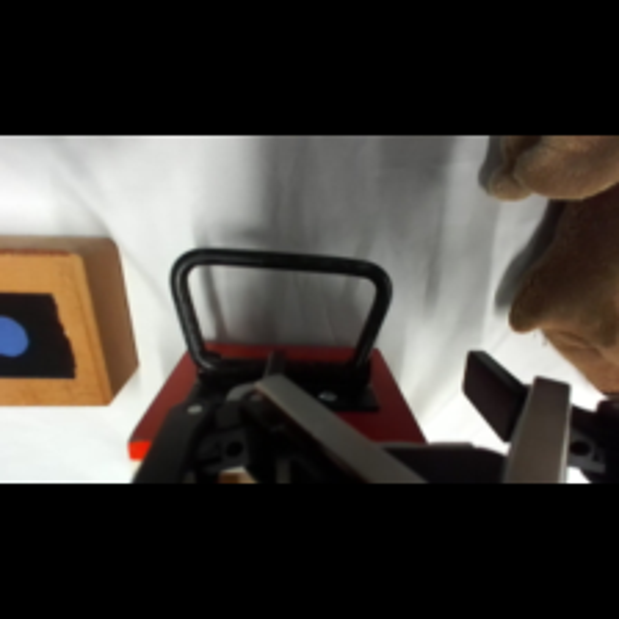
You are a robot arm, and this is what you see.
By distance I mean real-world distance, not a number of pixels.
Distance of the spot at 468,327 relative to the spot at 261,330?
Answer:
13.5 centimeters.
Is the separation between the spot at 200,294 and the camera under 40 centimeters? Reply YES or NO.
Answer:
YES.
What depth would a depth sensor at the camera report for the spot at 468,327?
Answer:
21.9 centimeters.
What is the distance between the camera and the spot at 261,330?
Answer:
21.2 centimeters.
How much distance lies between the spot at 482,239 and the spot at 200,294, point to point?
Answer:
17.2 centimeters.
